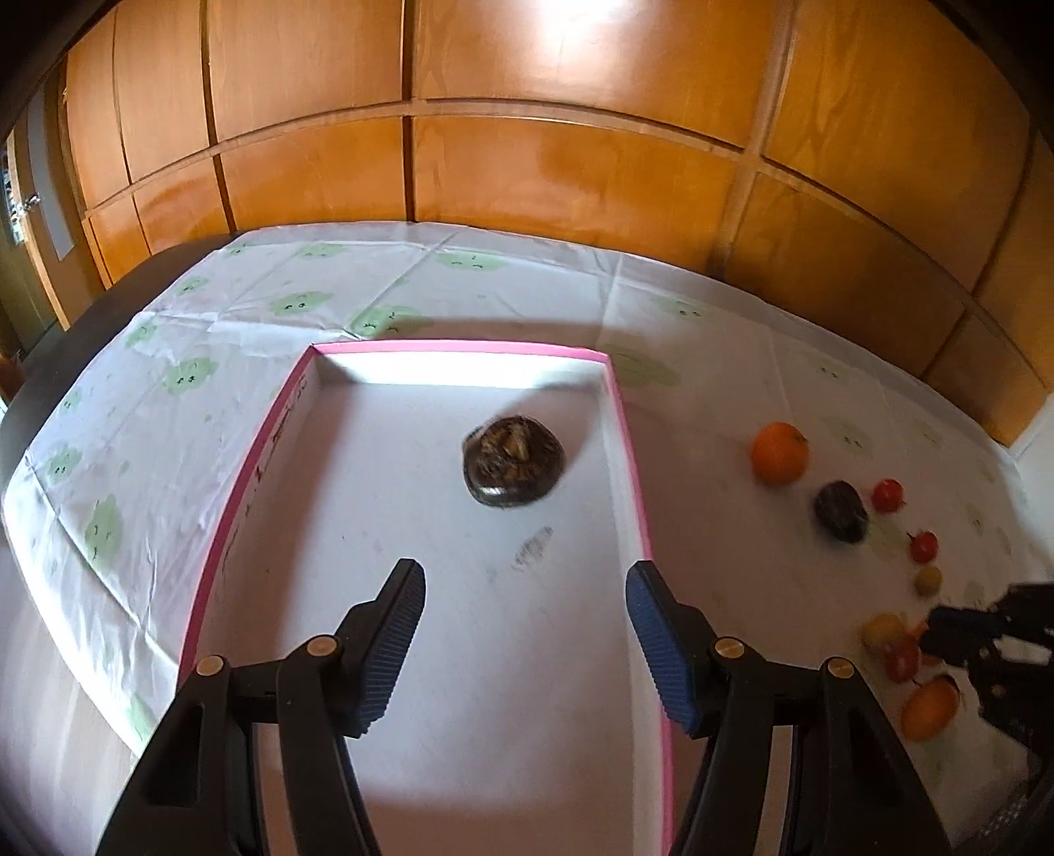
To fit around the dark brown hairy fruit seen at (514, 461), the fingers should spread 4.9 cm.
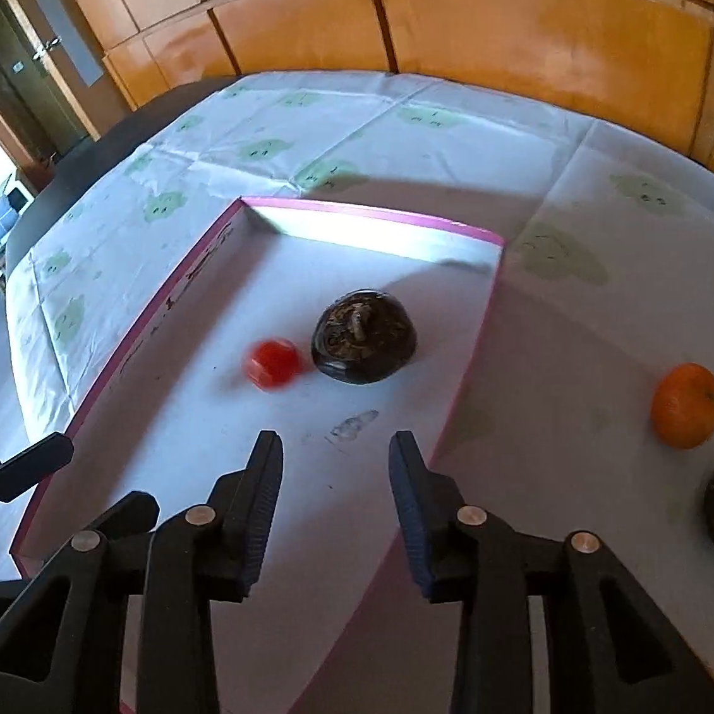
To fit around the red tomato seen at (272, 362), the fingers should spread 2.9 cm.
